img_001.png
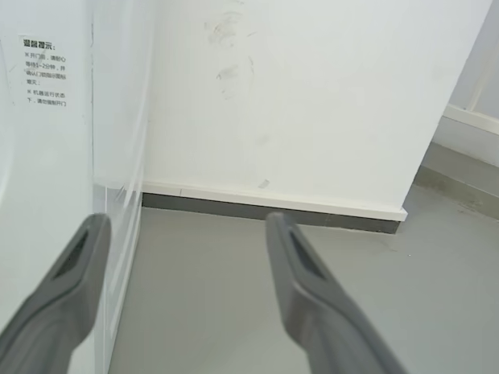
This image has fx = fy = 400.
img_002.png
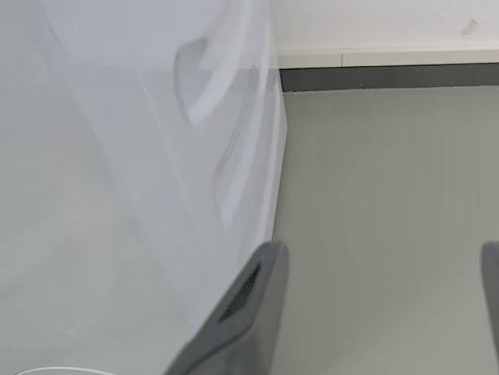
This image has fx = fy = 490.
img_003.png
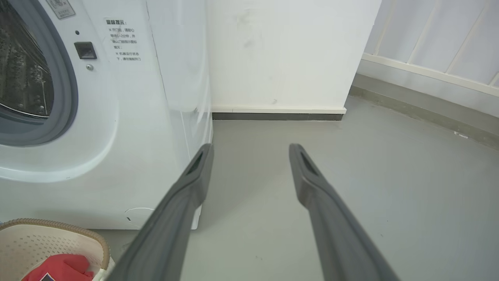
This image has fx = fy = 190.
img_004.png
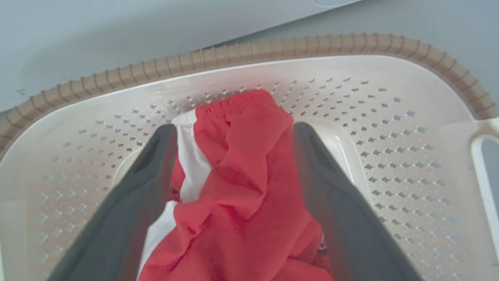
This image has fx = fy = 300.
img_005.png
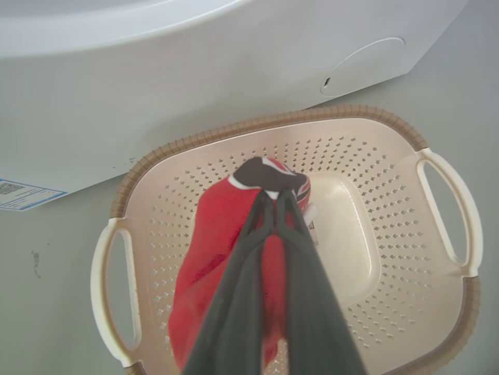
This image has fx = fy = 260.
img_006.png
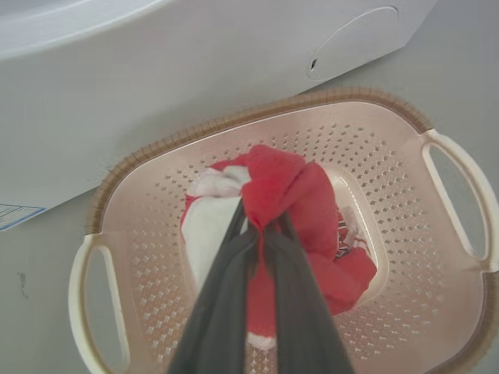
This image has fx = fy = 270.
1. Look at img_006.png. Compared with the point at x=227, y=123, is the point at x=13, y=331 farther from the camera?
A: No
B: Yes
B: Yes
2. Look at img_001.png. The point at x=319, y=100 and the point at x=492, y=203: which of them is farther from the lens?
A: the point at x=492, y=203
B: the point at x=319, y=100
A: the point at x=492, y=203
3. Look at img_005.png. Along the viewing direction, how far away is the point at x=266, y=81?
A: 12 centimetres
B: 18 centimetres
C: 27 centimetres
C: 27 centimetres
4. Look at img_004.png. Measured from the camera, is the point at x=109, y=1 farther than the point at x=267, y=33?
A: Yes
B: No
B: No
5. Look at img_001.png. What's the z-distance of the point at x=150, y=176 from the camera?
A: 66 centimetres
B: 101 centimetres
B: 101 centimetres
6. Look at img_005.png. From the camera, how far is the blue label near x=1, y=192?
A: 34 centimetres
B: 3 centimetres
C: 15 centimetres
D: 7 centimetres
A: 34 centimetres
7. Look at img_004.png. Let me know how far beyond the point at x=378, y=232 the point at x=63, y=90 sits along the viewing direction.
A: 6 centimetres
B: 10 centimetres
B: 10 centimetres
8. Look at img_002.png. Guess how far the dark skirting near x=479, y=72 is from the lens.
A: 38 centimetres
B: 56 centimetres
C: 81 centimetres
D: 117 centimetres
C: 81 centimetres
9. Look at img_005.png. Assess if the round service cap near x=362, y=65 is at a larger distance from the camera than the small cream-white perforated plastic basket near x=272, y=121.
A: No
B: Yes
B: Yes
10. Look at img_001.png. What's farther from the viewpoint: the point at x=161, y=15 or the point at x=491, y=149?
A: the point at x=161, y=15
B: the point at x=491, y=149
B: the point at x=491, y=149
